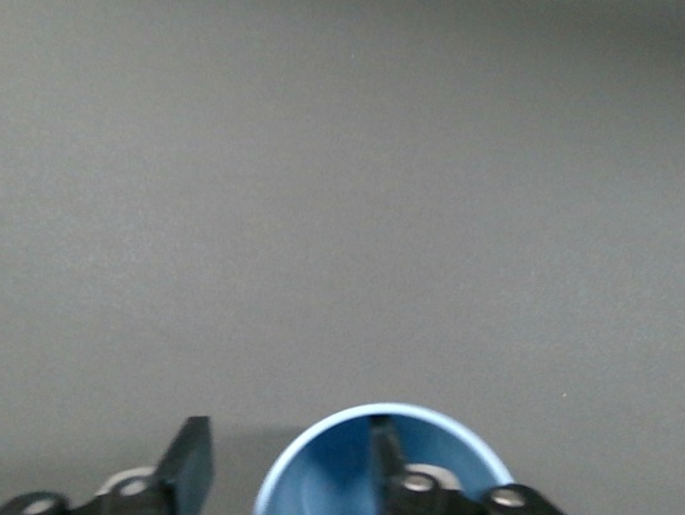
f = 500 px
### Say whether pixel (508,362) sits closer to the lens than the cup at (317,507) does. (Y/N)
N

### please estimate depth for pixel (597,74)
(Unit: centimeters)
30 cm

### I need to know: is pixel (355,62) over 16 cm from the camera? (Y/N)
Y

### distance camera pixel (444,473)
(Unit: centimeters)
13 cm

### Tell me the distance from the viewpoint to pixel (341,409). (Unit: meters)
0.25 m

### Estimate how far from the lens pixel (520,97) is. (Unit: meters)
0.30 m

